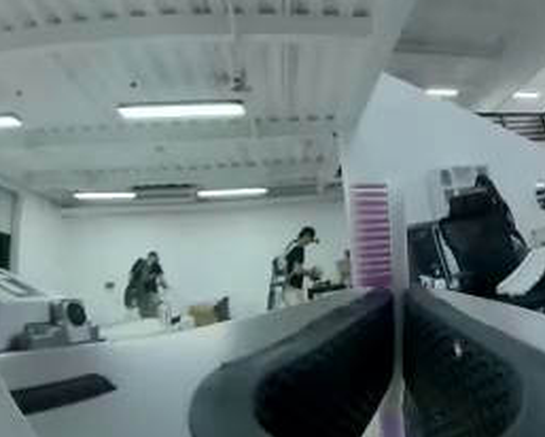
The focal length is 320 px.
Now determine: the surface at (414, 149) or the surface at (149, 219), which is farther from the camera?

That's the surface at (149, 219).

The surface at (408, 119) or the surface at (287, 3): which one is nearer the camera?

The surface at (287, 3), it seems.

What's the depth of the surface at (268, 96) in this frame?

Maybe 3.34 metres.

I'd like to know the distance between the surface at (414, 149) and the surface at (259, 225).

Best guess: 3.27 metres.

